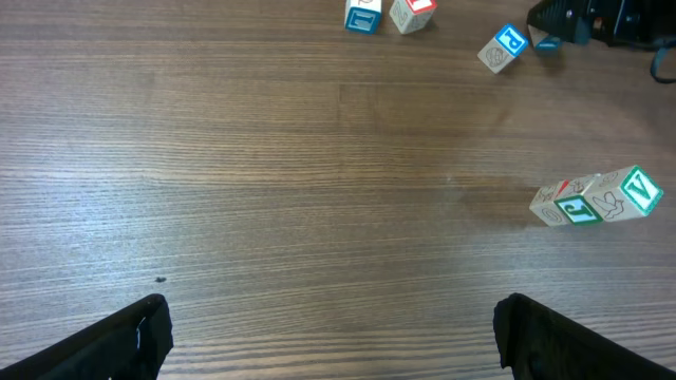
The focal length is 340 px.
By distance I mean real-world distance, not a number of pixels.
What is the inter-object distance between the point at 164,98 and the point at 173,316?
179 millimetres

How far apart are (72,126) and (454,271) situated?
342 millimetres

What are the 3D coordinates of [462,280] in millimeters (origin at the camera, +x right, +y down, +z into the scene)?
(110, 79, 304)

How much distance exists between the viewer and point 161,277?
259 mm

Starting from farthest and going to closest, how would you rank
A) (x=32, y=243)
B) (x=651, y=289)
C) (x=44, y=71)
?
(x=651, y=289)
(x=44, y=71)
(x=32, y=243)

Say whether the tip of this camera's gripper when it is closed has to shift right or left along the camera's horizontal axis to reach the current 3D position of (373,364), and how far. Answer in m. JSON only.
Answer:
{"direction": "right", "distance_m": 0.029}

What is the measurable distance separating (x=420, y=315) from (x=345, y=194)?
0.396 feet

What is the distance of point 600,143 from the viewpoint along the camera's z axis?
1.220 ft

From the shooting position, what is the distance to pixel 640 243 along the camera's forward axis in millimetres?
350

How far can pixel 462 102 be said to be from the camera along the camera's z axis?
350 mm

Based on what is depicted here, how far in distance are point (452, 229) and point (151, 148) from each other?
27.0cm

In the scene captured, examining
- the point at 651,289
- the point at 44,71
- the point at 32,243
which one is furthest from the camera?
the point at 651,289

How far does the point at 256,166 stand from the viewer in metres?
0.294

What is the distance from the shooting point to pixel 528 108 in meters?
0.365

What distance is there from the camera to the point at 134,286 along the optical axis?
25.4cm

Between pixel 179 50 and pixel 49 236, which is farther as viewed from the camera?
pixel 179 50

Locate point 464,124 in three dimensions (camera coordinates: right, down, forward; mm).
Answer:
(126, -67, 344)

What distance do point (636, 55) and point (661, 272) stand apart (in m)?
0.262

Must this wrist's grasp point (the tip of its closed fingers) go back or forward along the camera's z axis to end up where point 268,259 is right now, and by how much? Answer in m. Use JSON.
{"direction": "forward", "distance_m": 0.182}

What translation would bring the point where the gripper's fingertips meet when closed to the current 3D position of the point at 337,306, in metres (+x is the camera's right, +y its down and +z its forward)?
(0.000, 0.060, 0.183)

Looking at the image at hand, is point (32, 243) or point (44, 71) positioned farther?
point (44, 71)

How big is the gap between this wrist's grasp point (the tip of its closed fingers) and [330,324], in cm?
19.3

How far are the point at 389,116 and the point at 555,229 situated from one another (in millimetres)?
197

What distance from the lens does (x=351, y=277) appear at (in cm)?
28.6

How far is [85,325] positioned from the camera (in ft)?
0.795

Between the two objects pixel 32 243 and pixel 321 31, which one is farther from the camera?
pixel 321 31

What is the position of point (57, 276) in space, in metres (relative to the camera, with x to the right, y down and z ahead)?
(-0.204, 0.062, 0.246)
